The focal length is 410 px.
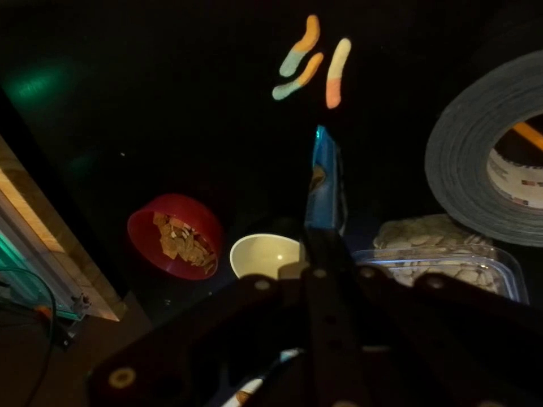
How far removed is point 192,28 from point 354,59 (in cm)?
13.5

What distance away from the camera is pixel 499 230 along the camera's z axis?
0.319 metres

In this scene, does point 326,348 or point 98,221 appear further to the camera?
point 98,221

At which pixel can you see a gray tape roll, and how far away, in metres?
(465,152), 0.285 metres

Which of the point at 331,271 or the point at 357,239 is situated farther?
the point at 357,239

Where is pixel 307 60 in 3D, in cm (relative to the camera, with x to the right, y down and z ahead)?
(2.8, -11.2, 32.5)

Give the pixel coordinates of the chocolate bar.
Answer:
[320,198]

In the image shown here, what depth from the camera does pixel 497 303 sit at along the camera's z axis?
11.3 centimetres

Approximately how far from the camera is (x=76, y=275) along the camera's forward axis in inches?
26.04

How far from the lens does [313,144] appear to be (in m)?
0.380

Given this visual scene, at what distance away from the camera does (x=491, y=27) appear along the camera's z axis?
275mm

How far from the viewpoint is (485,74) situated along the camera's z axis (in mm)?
256

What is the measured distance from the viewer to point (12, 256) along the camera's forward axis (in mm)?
611

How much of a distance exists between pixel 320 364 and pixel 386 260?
1.046 feet

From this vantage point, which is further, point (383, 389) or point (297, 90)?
point (297, 90)

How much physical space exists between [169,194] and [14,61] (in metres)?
0.217

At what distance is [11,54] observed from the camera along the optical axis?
1.396 ft

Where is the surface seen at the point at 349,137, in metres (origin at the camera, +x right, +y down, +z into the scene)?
(0.067, -0.057, 0.363)

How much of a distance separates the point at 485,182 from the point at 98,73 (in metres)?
0.356
